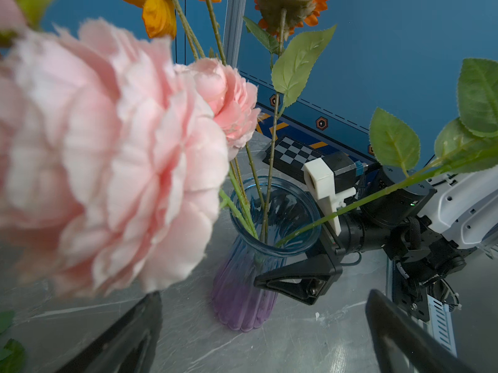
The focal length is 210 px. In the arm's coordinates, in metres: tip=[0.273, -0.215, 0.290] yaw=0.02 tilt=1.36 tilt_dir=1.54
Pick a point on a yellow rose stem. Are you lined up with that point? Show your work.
Yellow rose stem: at (265, 222)
Where the gripper would land if lowered vertically: below the image
Offset right in the image ≈ 0.026 m
Offset up in the image ≈ 0.132 m
Image right, in the arm's axes = (cos(yaw), sin(yaw)) = (cos(0.02), sin(0.02)) = (1.000, 0.020)
Image up, in the arm's axes = (-sin(yaw), cos(yaw)) = (-0.020, 1.000)
Move = offset right * image right + offset up * image up = 0.026 * (1.000, 0.020) + 0.132 * (-0.020, 1.000) = (0.023, 0.133) m
Goal = tip + move = (0.273, -0.215) + (0.023, 0.133) = (0.296, -0.082) m
Length of the move = sqrt(0.023^2 + 0.133^2) = 0.135 m
Lined up (within 0.02 m)? 0.135 >= 0.02, so no
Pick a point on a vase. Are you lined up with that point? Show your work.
Vase: at (242, 303)
Where the gripper would land if lowered vertically: below the image
Offset right in the image ≈ 0.020 m
Offset up in the image ≈ 0.083 m
Image right, in the arm's axes = (cos(yaw), sin(yaw)) = (cos(0.02), sin(0.02)) = (1.000, 0.020)
Image up, in the arm's axes = (-sin(yaw), cos(yaw)) = (-0.020, 1.000)
Move = offset right * image right + offset up * image up = 0.020 * (1.000, 0.020) + 0.083 * (-0.020, 1.000) = (0.018, 0.083) m
Goal = tip + move = (0.273, -0.215) + (0.018, 0.083) = (0.291, -0.132) m
Length of the move = sqrt(0.018^2 + 0.083^2) = 0.085 m
Lined up (within 0.02 m)? 0.085 >= 0.02, so no
